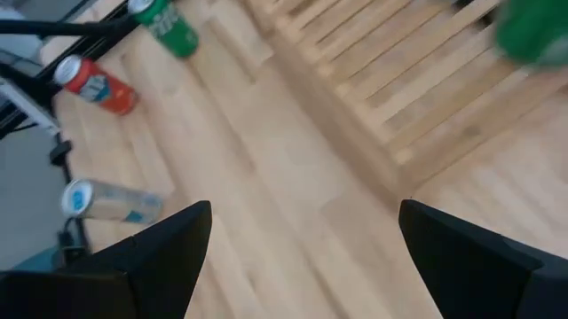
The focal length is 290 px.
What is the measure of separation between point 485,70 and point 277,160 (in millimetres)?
284

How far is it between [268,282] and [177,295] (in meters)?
0.341

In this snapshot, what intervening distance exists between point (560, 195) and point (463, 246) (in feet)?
1.194

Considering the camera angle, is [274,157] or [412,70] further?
[274,157]

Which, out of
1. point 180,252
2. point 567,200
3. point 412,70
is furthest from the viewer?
point 567,200

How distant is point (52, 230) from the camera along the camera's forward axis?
0.544 meters

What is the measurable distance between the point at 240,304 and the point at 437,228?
1.235 ft

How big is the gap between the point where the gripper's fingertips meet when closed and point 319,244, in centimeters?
29.8

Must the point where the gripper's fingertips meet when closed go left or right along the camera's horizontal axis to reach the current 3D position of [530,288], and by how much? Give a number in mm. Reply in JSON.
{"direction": "right", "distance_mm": 39}

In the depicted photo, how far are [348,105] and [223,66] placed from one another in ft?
1.158

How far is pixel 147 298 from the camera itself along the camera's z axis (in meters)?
0.066

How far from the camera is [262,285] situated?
0.397m

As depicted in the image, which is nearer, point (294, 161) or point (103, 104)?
point (294, 161)

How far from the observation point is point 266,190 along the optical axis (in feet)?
1.431

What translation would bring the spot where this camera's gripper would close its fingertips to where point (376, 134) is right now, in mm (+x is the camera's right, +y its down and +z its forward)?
(67, -42, 128)

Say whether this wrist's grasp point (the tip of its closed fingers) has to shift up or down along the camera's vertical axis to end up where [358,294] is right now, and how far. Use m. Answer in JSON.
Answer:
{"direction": "down", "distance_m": 0.146}

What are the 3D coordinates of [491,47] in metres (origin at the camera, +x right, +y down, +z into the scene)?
(0.166, -0.092, 0.228)

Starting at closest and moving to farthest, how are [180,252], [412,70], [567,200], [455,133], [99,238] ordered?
[180,252] → [455,133] → [412,70] → [567,200] → [99,238]

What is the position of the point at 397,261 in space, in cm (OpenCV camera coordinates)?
(14.2, 12.3, 35.6)

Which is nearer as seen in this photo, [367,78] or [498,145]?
[367,78]

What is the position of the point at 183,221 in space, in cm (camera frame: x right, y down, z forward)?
(-2.9, 1.7, 8.5)

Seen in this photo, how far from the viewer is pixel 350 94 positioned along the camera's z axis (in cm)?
25.5

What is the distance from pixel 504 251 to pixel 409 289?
12.78 inches

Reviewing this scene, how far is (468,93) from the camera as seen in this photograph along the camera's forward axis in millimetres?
225

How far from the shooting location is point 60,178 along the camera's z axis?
1.930 ft

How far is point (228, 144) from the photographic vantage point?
1.580ft

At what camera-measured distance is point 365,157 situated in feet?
1.327
